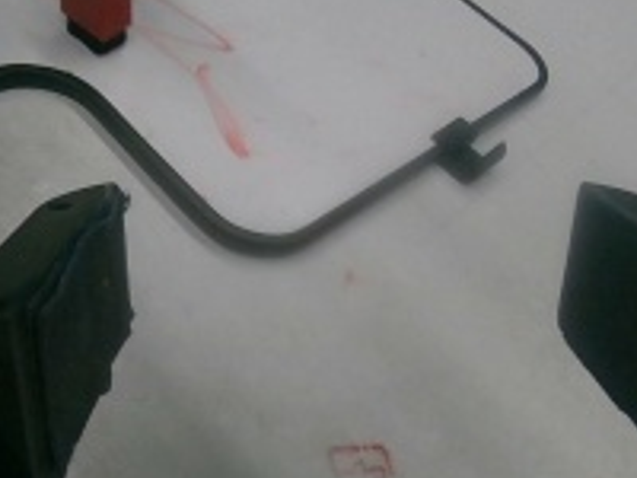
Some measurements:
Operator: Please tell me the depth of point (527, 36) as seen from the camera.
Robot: 276 millimeters
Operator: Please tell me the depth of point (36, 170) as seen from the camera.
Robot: 163 millimeters
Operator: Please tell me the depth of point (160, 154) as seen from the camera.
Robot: 173 millimeters
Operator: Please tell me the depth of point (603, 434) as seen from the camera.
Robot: 170 millimeters
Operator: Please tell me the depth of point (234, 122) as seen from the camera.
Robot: 188 millimeters
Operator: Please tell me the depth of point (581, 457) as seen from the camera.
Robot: 164 millimeters
